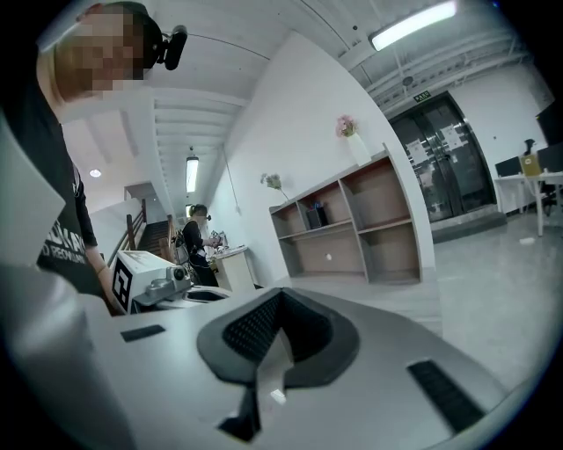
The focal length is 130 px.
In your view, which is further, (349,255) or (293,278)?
(293,278)

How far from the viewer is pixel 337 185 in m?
0.57

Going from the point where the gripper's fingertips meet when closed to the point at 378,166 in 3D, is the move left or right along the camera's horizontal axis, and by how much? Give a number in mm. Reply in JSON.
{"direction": "right", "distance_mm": 392}

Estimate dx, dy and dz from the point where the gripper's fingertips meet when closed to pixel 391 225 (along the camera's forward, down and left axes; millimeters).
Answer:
(273, -48, -380)

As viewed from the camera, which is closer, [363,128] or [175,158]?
[363,128]

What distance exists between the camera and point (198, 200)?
3272 mm

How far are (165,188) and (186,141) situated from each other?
108.8 centimetres

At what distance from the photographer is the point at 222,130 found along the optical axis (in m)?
1.50

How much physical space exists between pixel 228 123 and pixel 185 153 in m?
0.79

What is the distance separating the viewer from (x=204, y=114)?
1.14m

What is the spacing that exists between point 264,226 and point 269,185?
1.567ft

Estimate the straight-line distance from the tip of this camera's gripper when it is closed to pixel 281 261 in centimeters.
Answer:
106.3

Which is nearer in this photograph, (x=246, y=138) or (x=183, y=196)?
(x=246, y=138)

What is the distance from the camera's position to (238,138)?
134.5 centimetres

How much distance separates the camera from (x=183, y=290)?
0.13 m

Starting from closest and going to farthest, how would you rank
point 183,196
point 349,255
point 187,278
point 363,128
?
point 187,278 → point 363,128 → point 349,255 → point 183,196

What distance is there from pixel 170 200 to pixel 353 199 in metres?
3.39

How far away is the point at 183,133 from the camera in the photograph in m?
1.25

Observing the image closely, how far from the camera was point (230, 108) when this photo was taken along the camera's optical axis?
3.971 feet

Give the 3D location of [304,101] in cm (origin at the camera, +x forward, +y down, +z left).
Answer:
(64.2, -75.1, -14.5)

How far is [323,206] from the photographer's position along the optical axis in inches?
27.68

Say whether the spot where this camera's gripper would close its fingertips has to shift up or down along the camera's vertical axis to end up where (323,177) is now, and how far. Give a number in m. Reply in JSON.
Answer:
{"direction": "up", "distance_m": 0.302}

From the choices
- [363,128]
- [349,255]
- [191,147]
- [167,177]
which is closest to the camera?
[363,128]

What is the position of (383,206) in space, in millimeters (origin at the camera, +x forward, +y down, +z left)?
(474, -70, -423)

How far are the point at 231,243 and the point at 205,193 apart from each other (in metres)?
1.79

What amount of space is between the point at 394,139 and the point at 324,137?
0.35 m

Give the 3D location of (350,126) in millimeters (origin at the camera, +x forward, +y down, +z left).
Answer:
(431, -394, -279)
